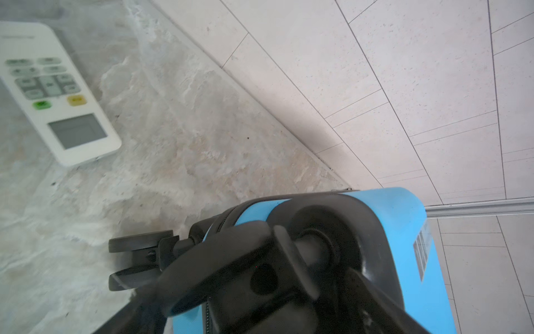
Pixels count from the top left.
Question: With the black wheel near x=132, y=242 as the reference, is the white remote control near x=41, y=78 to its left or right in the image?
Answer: left

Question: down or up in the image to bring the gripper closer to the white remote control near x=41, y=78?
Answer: up

